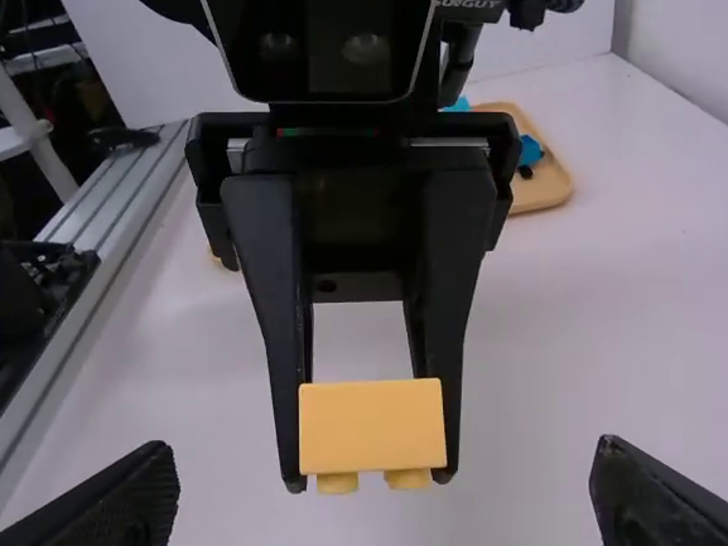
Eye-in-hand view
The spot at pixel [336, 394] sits four inches from the camera.
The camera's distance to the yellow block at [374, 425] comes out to four inches.
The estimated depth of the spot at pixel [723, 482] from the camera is ten inches.
